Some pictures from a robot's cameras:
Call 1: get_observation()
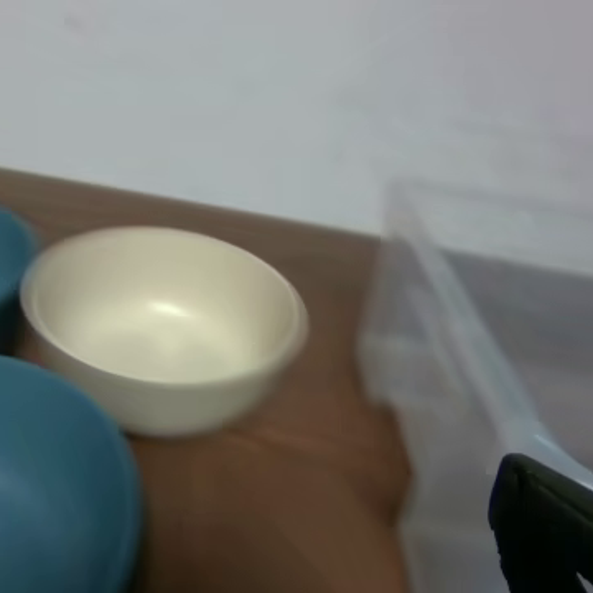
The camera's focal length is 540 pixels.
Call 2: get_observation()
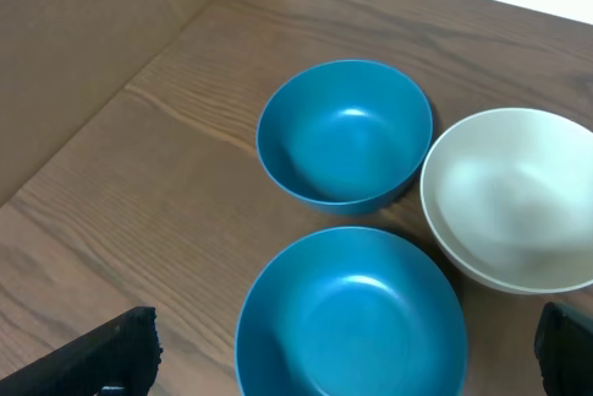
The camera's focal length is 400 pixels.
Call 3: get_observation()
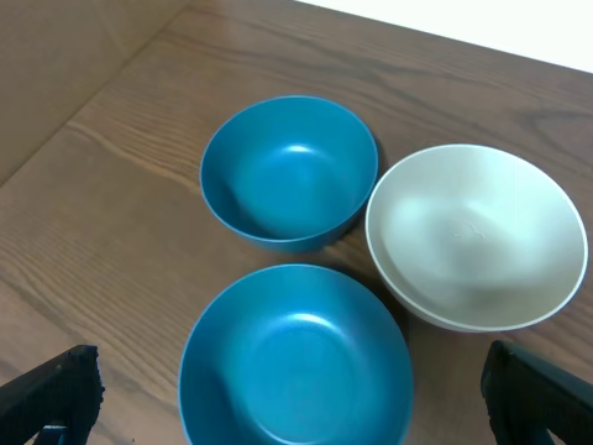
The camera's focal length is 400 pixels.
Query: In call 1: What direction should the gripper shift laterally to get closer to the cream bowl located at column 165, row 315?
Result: Left
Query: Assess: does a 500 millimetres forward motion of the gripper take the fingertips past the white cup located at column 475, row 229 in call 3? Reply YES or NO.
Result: YES
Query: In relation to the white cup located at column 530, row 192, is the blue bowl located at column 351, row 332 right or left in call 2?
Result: Left
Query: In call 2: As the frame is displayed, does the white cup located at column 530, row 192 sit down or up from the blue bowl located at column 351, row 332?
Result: Up
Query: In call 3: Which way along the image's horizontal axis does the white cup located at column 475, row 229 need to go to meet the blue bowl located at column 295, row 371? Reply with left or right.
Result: Left
